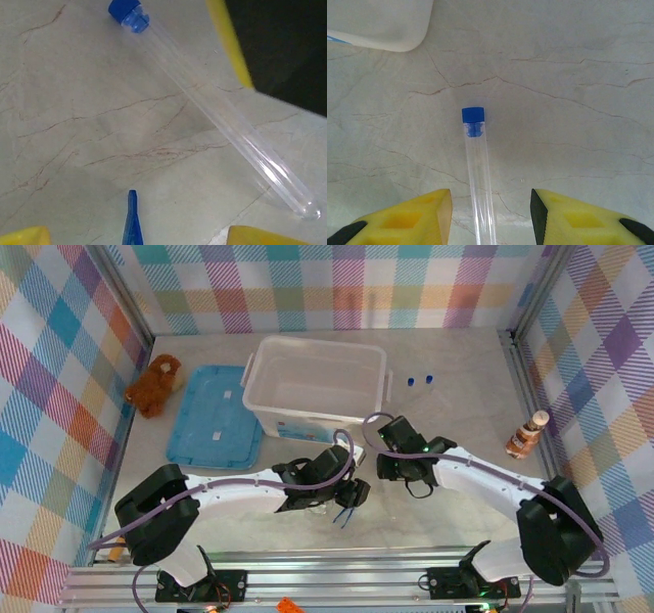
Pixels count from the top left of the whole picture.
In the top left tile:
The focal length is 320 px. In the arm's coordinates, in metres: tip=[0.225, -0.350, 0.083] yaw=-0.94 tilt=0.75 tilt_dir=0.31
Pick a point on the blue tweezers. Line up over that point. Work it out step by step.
Blue tweezers: at (132, 211)
Going straight down, the gripper lands at: (102, 228)
Offset right in the image: about 0.014 m
Offset up in the image: about 0.008 m
Image right, in the arm's axes = (cos(yaw), sin(yaw)) = (cos(-0.94), sin(-0.94)) = (0.590, -0.808)
Image up, in the arm's axes = (-sin(yaw), cos(yaw)) = (0.808, 0.590)
Move = offset right * image right + offset up * image up = 0.014 * (0.590, -0.808) + 0.008 * (0.808, 0.590) = (0.015, -0.007) m
Goal = tip + move = (0.225, -0.350) + (0.015, -0.007) = (0.240, -0.357) m
Distance to move = sqrt(0.015^2 + (-0.007)^2) = 0.017 m
Lined up before moving (within 0.02 m)? 0.017 < 0.02, so yes
